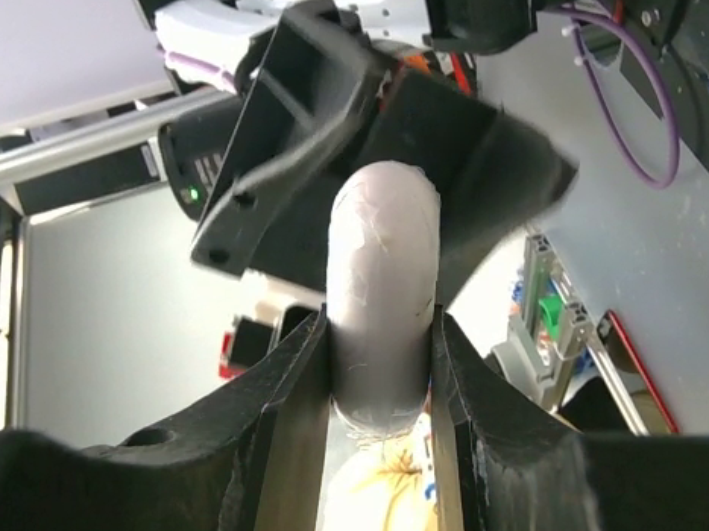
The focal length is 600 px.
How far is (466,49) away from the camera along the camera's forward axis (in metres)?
0.441

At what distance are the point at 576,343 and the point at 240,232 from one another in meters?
0.711

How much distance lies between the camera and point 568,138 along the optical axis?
25.27 inches

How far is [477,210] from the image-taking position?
0.202 m

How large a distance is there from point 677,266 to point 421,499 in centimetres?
73.4

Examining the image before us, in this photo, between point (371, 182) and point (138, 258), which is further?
point (138, 258)

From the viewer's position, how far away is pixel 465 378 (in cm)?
9.5

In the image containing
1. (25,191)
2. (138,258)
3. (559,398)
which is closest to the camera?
(25,191)

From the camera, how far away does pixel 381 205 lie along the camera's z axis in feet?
0.408

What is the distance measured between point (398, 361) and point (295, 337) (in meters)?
0.025

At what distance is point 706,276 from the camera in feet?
1.503

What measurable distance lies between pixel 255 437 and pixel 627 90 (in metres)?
0.507

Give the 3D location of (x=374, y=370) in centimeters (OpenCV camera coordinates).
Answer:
(0.5, 2.3, 13.2)

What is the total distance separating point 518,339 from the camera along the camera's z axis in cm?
106.1

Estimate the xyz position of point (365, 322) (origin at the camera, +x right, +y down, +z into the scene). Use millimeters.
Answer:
(2, 12, 128)

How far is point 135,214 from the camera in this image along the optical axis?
3492 millimetres

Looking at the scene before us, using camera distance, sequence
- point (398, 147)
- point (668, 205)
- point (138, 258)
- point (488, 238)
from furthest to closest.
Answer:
point (138, 258)
point (668, 205)
point (398, 147)
point (488, 238)

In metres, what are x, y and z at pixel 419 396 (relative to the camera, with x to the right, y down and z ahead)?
(0.015, 0.030, 0.137)

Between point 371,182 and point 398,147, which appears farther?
point 398,147

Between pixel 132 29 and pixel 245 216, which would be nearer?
pixel 245 216

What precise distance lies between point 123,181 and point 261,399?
975 millimetres

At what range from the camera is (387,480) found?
3.757 ft

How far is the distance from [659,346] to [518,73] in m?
0.370
